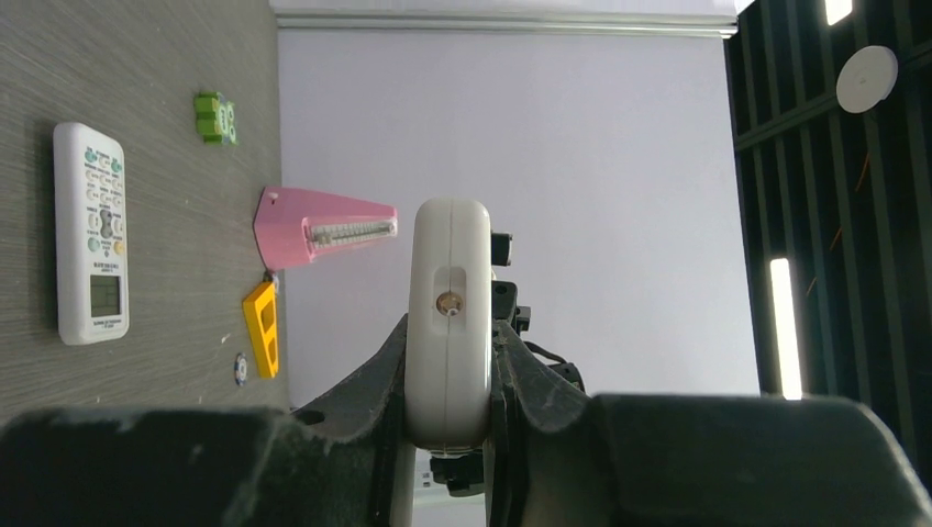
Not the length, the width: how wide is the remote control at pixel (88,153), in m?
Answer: about 0.04 meters
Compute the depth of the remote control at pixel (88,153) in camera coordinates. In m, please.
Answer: about 0.28 meters
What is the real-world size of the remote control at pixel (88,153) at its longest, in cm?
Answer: about 13 centimeters
